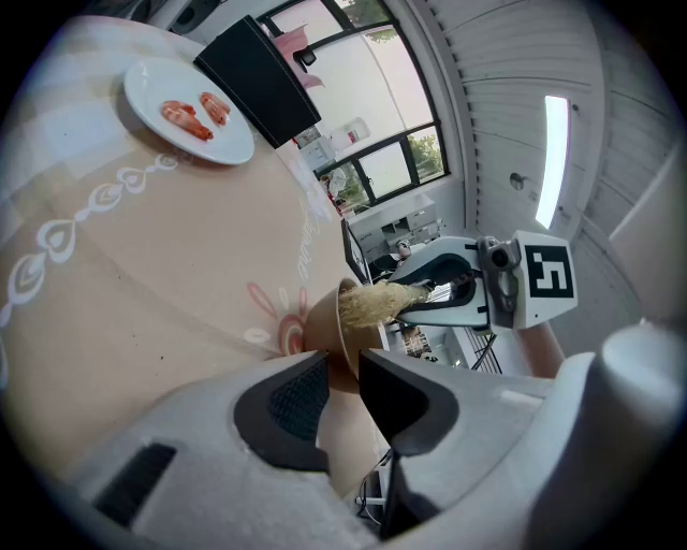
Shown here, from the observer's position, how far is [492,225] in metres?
2.37

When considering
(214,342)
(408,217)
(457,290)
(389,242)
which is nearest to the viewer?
(214,342)

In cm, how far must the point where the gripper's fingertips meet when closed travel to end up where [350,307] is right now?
3.9

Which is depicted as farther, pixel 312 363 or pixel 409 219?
pixel 409 219

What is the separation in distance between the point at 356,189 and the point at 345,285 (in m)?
2.95

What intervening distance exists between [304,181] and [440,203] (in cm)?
324.9

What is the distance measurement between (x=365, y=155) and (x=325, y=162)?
3.027ft

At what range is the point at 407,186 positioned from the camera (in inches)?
106.02

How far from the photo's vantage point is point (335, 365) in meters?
0.11

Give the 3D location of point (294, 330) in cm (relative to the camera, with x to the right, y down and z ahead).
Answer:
(-4.3, 5.1, 13.4)

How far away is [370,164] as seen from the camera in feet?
7.93

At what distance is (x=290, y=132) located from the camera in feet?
0.71

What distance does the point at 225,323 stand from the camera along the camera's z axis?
80 mm

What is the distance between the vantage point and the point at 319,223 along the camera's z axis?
0.31m

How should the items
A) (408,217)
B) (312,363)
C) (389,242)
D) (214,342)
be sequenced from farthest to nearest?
(389,242), (408,217), (312,363), (214,342)

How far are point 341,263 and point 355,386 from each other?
259 millimetres

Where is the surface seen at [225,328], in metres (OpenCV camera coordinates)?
(-0.068, 0.033, 0.079)

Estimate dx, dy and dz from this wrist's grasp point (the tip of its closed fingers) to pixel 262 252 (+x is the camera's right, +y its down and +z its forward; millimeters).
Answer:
(-79, -70, 23)

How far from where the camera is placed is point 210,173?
99 millimetres

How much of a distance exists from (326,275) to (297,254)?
2.69 inches

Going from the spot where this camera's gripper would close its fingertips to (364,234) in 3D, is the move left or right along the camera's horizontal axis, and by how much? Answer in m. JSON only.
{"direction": "right", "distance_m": 0.323}

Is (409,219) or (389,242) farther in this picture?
(389,242)

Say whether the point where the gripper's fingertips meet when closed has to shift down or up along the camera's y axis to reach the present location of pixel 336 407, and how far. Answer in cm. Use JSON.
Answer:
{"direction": "down", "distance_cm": 8.2}

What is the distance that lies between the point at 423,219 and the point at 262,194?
107.06 inches

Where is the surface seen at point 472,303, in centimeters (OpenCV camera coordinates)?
(13.1, 3.2, 13.7)

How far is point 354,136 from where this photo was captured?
1658 millimetres
